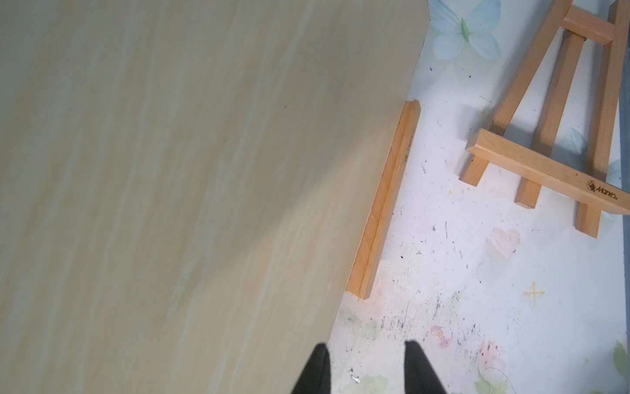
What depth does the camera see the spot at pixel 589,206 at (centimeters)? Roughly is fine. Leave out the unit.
30
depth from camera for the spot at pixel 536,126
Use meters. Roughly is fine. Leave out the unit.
0.34
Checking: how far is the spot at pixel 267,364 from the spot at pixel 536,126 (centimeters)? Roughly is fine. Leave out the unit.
39
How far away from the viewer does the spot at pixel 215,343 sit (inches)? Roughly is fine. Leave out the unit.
6
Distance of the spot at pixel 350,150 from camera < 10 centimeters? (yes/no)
No
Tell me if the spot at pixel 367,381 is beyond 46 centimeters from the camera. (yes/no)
No
